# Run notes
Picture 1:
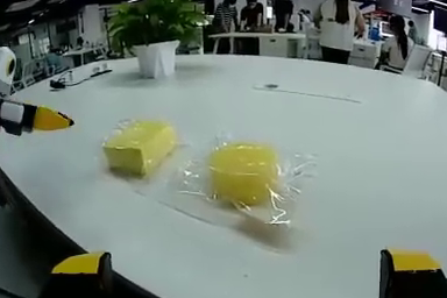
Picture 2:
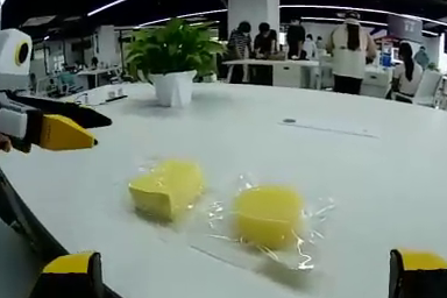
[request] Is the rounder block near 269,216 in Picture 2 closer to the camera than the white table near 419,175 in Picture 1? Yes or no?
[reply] Yes.
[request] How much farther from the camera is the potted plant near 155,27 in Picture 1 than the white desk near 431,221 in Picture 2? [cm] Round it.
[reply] 45
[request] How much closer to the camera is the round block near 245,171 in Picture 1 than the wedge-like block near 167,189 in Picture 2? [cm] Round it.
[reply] 5
